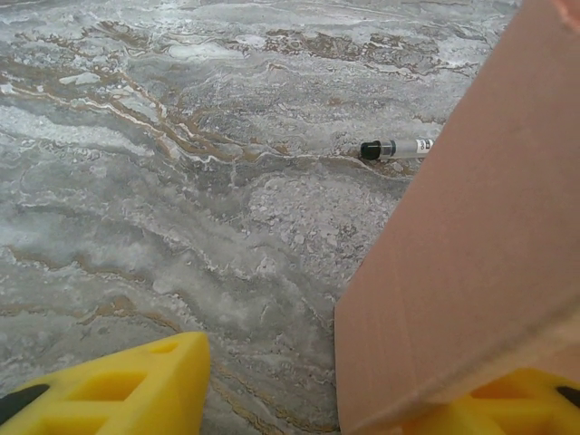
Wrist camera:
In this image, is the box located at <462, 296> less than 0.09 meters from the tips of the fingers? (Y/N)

Y.

